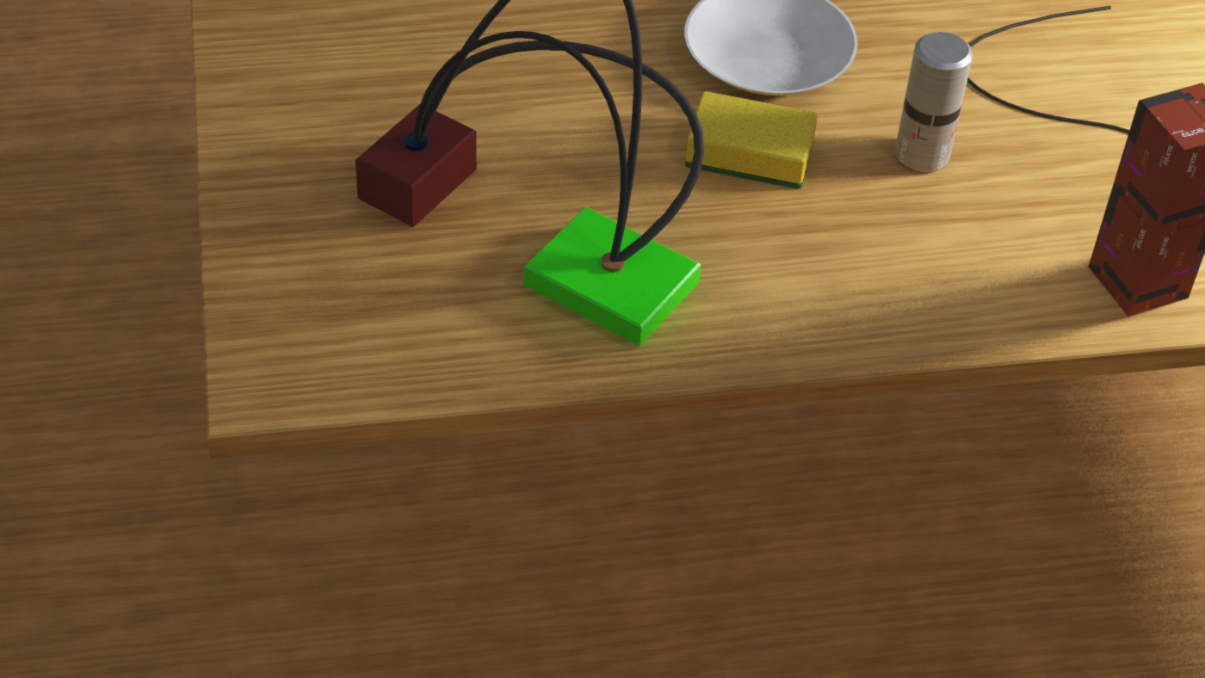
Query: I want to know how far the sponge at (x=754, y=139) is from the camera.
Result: 1.96 meters
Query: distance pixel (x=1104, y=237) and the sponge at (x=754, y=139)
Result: 0.33 meters
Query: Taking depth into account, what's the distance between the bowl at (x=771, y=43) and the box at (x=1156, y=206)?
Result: 0.48 meters
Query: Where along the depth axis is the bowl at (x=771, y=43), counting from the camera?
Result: 2.10 meters
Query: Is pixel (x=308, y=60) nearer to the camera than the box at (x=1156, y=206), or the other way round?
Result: the box at (x=1156, y=206)
